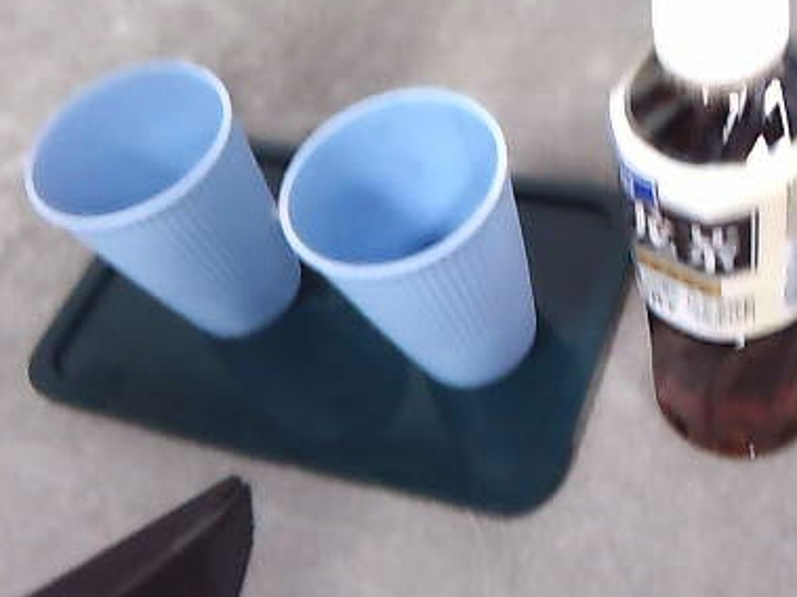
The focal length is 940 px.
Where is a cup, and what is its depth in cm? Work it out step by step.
Location: (144, 165)
Edge pixels: (68, 102), (296, 266)
Size in the image = √((296 − 68)² + (266 − 102)²) = 281 px
Physical size ≈ 11.5 cm
Distance = focal length × physical size / size in the image = 940 × 11.5 / 281 = 38.5 cm
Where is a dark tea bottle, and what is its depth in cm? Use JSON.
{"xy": [726, 120], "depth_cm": 22.4}
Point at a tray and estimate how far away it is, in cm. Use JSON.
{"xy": [316, 394], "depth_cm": 41.5}
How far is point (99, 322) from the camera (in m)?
0.46
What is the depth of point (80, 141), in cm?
39.0
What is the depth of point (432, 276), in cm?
31.3
